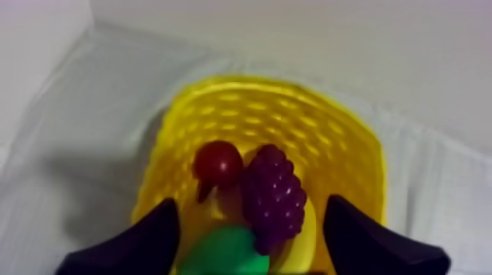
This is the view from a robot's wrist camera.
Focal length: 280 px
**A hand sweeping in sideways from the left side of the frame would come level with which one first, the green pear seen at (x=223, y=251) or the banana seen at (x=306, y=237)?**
The green pear.

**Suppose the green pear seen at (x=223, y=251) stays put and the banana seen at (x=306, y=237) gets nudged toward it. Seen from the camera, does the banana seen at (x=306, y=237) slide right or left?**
Left.

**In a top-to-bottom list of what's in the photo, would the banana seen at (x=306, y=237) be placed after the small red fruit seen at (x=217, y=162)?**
Yes.

